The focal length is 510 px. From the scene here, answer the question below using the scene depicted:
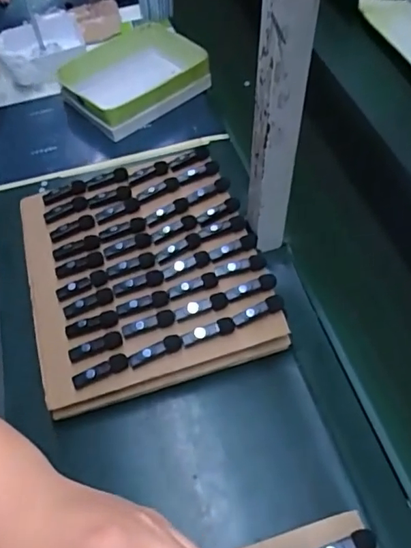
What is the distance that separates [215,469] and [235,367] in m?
0.126

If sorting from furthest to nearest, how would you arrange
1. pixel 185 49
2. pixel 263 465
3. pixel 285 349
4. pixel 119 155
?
pixel 185 49 > pixel 119 155 > pixel 285 349 > pixel 263 465

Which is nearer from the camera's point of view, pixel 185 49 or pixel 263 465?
pixel 263 465

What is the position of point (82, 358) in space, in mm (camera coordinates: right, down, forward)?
(-146, 101, 607)

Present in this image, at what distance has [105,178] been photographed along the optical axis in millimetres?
765

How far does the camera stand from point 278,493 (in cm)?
54.6

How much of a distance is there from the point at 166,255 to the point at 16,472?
16.59 inches

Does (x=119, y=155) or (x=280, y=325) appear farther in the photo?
(x=119, y=155)

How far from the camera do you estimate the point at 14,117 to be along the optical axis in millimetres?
1000

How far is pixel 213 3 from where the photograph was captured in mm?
1083

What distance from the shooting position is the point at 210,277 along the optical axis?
646 millimetres

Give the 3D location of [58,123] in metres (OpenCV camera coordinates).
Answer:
(-0.279, -0.288, 0.973)

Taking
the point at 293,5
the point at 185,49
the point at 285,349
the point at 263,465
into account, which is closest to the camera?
the point at 293,5

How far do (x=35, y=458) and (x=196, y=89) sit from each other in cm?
78.9

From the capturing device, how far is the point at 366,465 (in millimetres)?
552

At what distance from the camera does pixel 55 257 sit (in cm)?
69.7

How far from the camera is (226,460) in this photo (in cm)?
57.5

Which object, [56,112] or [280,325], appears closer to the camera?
[280,325]

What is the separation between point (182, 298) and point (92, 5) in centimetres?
85.7

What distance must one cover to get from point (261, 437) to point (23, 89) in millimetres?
797

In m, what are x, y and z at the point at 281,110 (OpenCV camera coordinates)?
(0.079, -0.169, 0.530)

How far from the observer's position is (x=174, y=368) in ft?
1.966

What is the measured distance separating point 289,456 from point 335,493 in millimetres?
60
